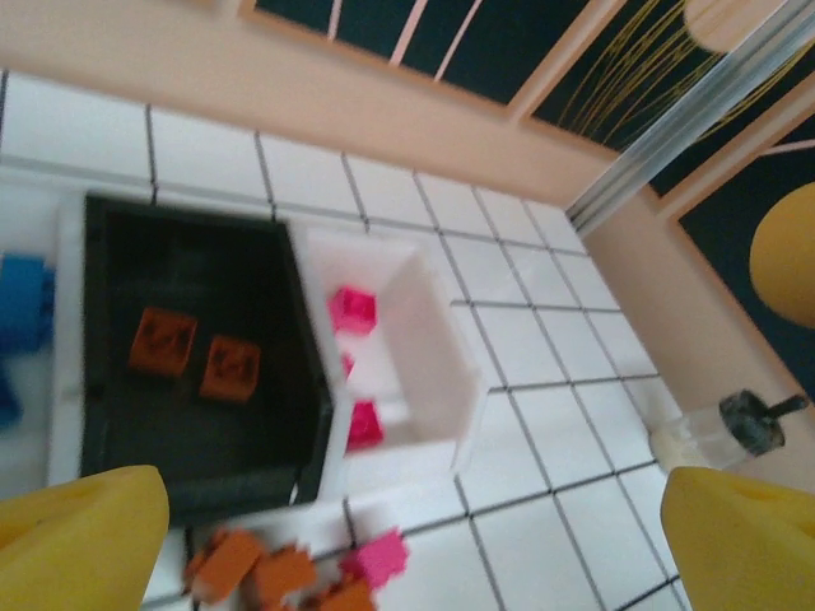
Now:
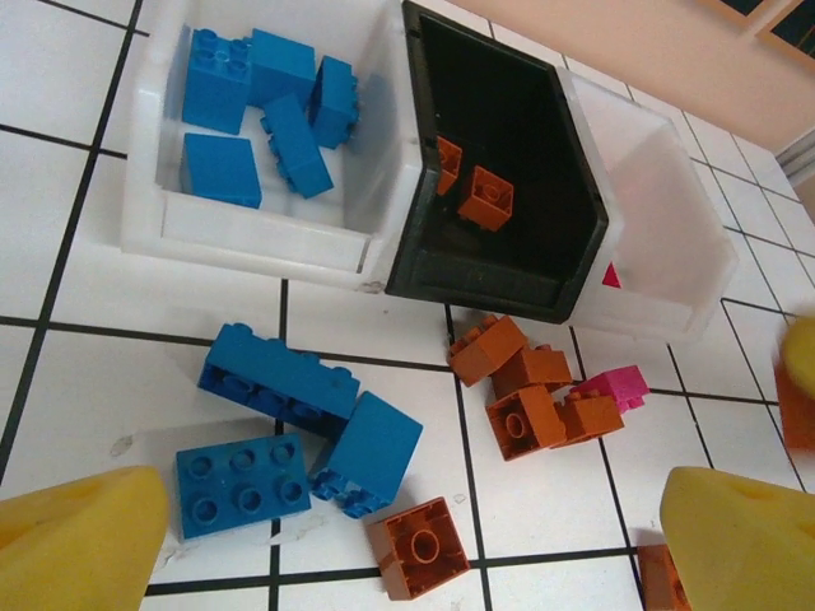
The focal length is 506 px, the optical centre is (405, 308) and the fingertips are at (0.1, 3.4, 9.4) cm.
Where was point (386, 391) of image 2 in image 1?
out of view
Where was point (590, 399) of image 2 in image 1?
[342, 591]
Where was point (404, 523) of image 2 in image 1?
out of view
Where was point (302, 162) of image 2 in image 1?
out of view
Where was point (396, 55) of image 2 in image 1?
[66, 275]
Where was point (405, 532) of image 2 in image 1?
out of view
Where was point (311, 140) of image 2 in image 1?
out of view
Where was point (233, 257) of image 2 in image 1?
out of view
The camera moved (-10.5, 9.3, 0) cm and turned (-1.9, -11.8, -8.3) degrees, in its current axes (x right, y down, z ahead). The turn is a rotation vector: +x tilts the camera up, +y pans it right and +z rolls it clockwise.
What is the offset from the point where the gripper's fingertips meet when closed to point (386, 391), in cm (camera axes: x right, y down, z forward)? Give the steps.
Same point in image 1: out of view, so can't triangulate
Depth by eye ≈ 26.3 cm
Right of the camera = (x − centre x) × depth ÷ focal length = (386 − 405) × 26.3 ÷ 506 = -1.0 cm
Down from the camera = (y − centre y) × depth ÷ focal length = (391 − 308) × 26.3 ÷ 506 = 4.3 cm
From the fingertips = (right, down, depth) − fingertips = (-1.0, 4.3, 26.3) − (0.1, 3.4, 9.4) = (-1.1, 0.9, 16.9) cm
Between the fingers? no
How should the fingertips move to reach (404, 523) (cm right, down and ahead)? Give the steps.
Same point in image 1: out of view, so can't triangulate
Depth by eye ≈ 22.0 cm
Right of the camera = (x − centre x) × depth ÷ focal length = (404 − 405) × 22.0 ÷ 506 = 0.0 cm
Down from the camera = (y − centre y) × depth ÷ focal length = (523 − 308) × 22.0 ÷ 506 = 9.3 cm
From the fingertips = (right, down, depth) − fingertips = (0.0, 9.3, 22.0) − (0.1, 3.4, 9.4) = (-0.1, 5.9, 12.6) cm
Between the fingers? no
